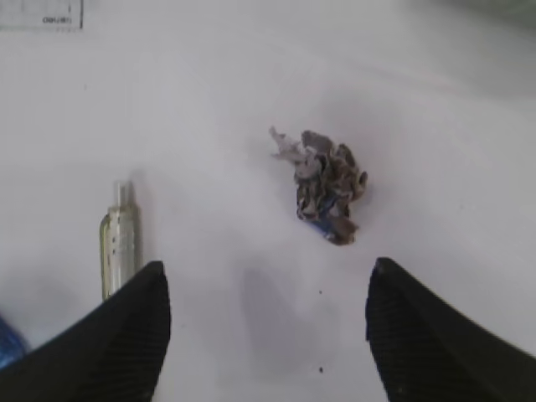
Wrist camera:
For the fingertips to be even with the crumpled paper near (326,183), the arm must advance 0.04 m.
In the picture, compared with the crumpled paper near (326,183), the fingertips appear lower.
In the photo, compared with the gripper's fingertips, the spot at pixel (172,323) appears lower.
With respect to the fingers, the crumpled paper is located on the right.
